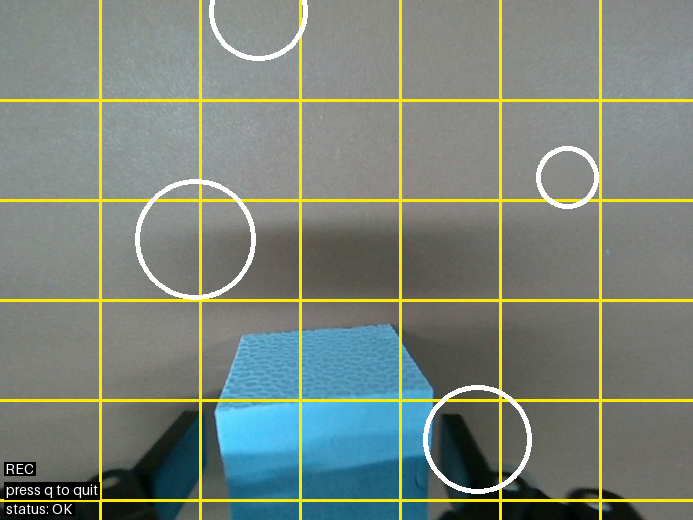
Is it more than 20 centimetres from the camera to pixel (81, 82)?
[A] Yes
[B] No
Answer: [B] No
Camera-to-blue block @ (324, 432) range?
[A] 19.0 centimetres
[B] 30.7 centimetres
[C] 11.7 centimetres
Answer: [C] 11.7 centimetres
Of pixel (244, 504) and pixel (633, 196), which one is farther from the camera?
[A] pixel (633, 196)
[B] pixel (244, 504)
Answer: [A] pixel (633, 196)
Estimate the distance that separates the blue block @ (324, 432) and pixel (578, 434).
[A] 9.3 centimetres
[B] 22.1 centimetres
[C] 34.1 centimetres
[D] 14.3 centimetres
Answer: [D] 14.3 centimetres
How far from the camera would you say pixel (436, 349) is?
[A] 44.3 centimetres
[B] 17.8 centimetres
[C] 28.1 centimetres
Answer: [B] 17.8 centimetres
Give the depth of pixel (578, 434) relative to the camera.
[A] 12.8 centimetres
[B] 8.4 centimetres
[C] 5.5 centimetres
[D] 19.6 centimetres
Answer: [D] 19.6 centimetres
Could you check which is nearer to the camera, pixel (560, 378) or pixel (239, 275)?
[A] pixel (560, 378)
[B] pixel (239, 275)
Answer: [B] pixel (239, 275)
